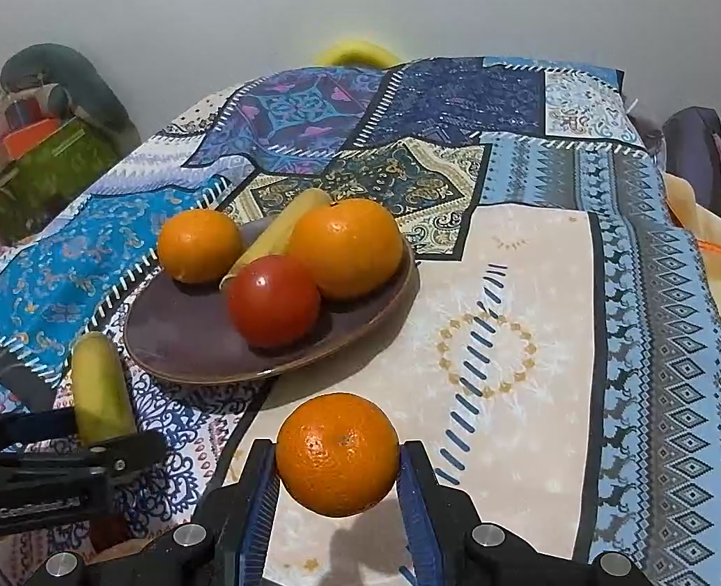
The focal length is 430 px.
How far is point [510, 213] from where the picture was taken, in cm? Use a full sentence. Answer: From the lens, point [510, 213] is about 30.4 centimeters away.
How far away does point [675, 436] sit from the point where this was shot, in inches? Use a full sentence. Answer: The estimated depth of point [675, 436] from the camera is 6.3 inches.
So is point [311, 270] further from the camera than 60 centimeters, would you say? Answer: nope
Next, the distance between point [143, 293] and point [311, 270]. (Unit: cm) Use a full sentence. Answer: Between point [143, 293] and point [311, 270], the distance is 14.1 centimeters.
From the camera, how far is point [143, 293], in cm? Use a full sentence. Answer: Point [143, 293] has a depth from the camera of 28.9 centimeters.
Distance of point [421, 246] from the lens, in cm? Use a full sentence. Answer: Seen from the camera, point [421, 246] lies at a depth of 30.5 centimeters.
